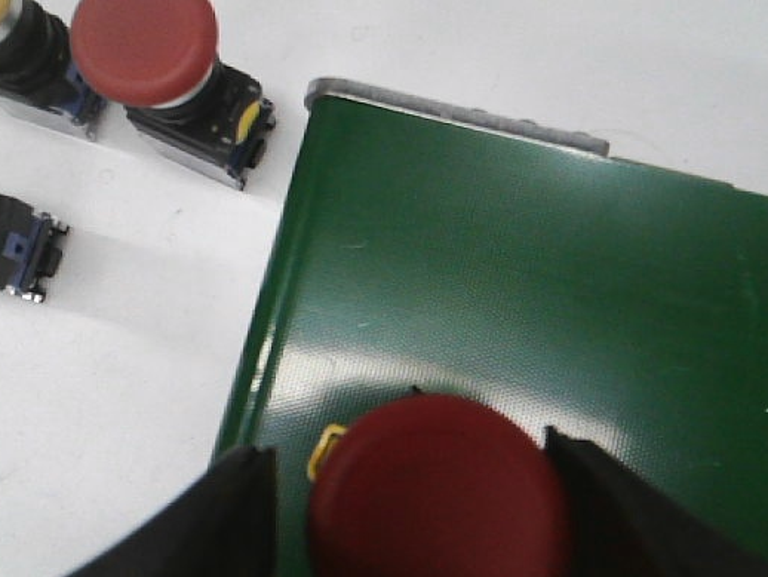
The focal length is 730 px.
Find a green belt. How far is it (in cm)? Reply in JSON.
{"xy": [598, 297], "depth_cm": 18.5}
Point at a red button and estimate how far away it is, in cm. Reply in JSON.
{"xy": [438, 533], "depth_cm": 10.5}
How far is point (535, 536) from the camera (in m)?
0.106
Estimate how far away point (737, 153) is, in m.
0.261
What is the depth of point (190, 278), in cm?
25.8
